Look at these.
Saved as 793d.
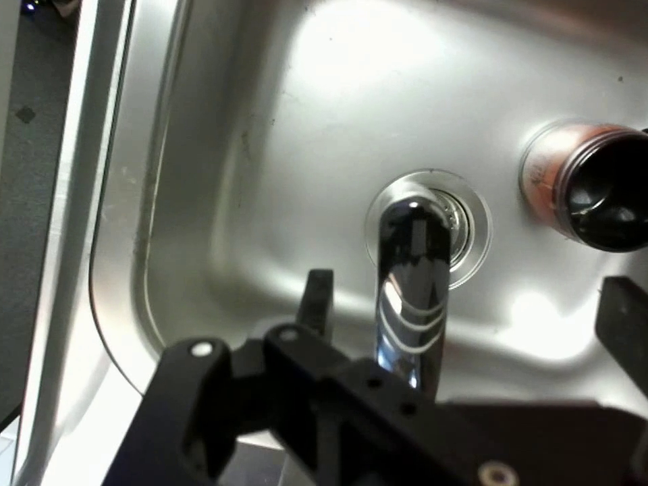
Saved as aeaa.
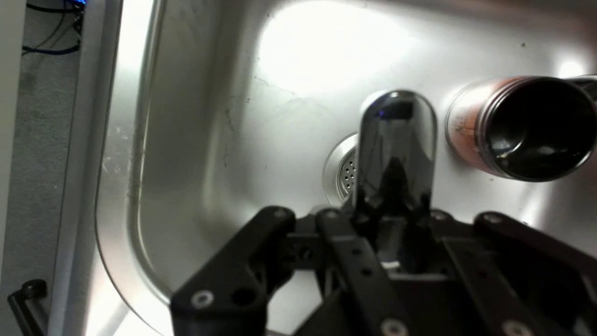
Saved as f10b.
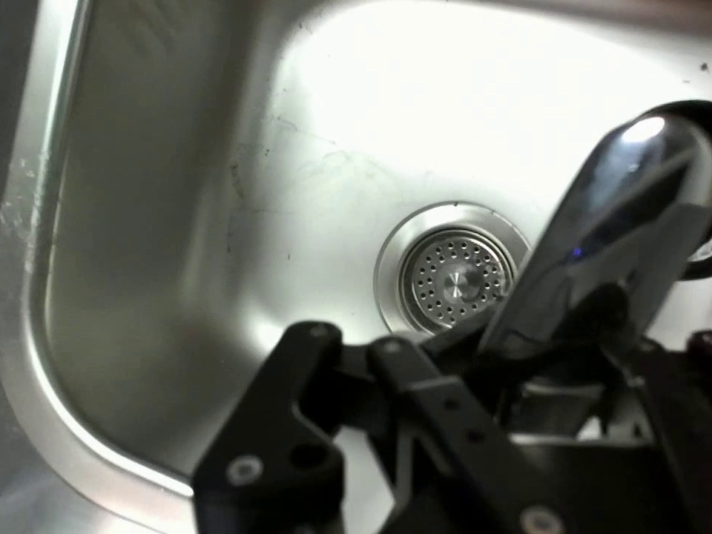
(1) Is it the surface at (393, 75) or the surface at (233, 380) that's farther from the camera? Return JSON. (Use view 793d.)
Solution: {"result": "surface at (393, 75)"}
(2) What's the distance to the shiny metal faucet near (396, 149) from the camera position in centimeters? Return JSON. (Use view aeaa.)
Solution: {"result_cm": 13.7}
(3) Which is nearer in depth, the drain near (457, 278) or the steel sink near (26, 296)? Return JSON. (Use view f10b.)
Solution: {"result": "steel sink"}
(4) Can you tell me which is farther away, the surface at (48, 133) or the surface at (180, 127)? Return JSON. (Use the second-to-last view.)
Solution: {"result": "surface at (48, 133)"}
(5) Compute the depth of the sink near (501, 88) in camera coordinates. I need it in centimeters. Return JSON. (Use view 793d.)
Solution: {"result_cm": 42.2}
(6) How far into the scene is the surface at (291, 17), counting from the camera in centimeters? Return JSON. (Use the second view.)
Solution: {"result_cm": 37.8}
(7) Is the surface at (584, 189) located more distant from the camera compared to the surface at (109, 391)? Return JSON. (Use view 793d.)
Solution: {"result": true}
